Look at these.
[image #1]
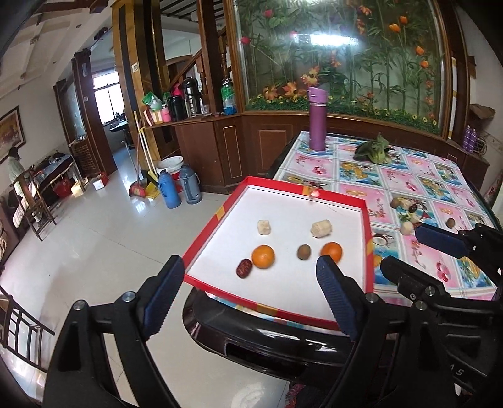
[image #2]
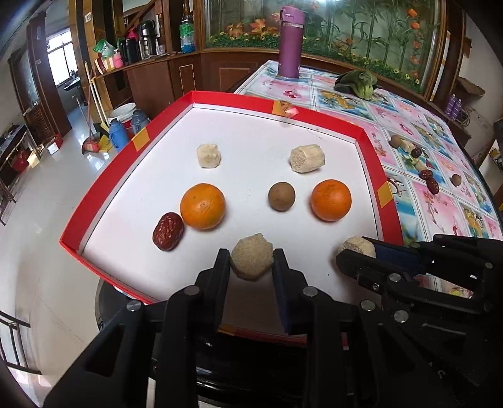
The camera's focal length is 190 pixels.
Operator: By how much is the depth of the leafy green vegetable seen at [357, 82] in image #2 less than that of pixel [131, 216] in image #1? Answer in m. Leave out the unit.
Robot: 1.342
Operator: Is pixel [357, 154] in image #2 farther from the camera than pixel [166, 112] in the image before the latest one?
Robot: no
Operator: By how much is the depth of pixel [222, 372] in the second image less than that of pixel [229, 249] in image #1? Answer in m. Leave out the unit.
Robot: 0.212
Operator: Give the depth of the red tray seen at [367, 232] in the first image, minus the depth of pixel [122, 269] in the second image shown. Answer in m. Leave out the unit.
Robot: 0.166
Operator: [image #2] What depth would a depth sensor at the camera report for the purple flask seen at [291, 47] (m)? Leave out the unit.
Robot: 0.376
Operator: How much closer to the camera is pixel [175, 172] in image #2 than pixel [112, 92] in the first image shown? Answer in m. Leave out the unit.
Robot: 3.251
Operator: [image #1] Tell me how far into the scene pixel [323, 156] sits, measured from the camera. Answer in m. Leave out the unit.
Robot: 0.586
